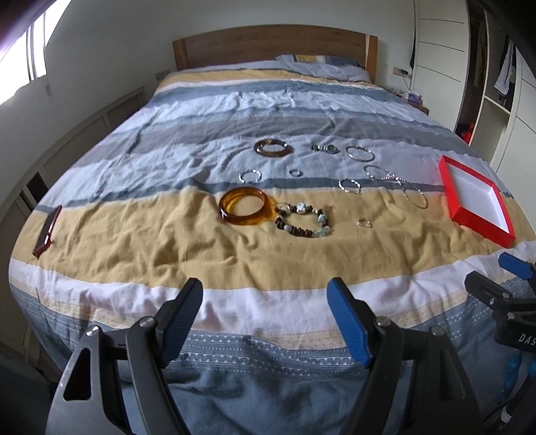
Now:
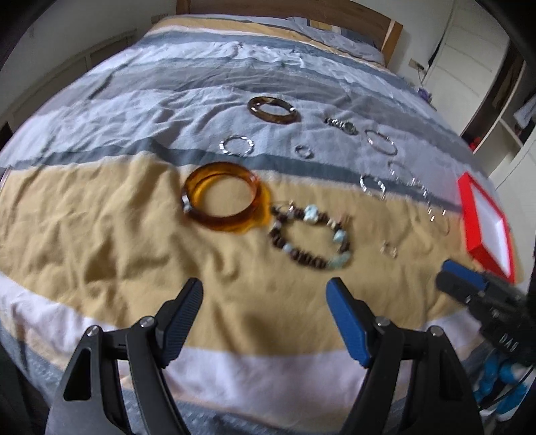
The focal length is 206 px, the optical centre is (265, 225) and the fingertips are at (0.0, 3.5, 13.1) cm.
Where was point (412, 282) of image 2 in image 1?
[384, 240]
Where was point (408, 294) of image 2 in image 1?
[382, 248]
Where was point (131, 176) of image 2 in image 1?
[183, 201]
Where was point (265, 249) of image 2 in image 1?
[273, 230]
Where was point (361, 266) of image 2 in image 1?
[339, 233]
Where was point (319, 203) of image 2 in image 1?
[307, 202]
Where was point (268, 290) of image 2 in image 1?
[276, 251]
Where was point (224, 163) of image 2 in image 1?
[243, 188]
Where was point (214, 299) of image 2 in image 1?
[243, 261]
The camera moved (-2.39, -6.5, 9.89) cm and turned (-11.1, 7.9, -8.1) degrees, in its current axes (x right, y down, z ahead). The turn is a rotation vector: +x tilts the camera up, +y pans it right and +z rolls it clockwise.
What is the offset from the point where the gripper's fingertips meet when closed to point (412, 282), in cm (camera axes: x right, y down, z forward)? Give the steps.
Match in image 1: (384, 240)
Lens distortion: too large to triangulate
Estimated depth: about 16.1 cm
Right of the camera: about 14.6 cm
Down from the camera: about 5.7 cm
From the fingertips = (right, down, depth) - fingertips = (14.6, 5.7, 16.1) - (0.0, 3.5, 13.1) = (14.6, 2.2, 3.0) cm
Would the fingertips close on that exact spot? no
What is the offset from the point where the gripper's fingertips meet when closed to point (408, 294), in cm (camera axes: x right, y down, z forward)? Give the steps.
Match in image 1: (382, 248)
Lens distortion: too large to triangulate
Estimated depth: about 15.4 cm
Right of the camera: about 13.6 cm
Down from the camera: about 6.6 cm
From the fingertips = (right, down, depth) - fingertips = (13.6, 6.6, 15.4) - (0.0, 3.5, 13.1) = (13.6, 3.1, 2.3) cm
Would the fingertips close on that exact spot? no
